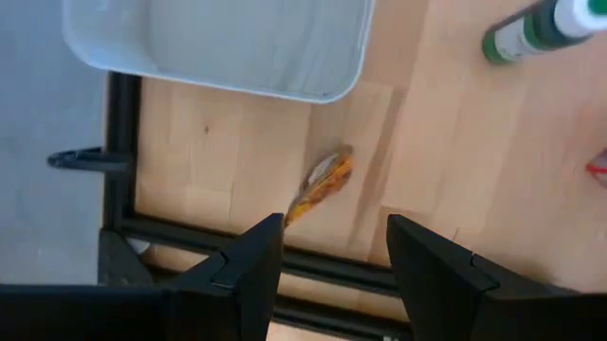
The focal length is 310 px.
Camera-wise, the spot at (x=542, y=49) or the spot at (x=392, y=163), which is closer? The spot at (x=542, y=49)
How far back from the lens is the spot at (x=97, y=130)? 29.6 centimeters
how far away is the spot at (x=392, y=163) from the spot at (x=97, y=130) 28.3 centimeters
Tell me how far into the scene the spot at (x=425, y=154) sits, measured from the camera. 27.1 centimeters
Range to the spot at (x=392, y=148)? 27.3 centimeters
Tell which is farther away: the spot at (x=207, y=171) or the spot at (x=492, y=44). The spot at (x=207, y=171)
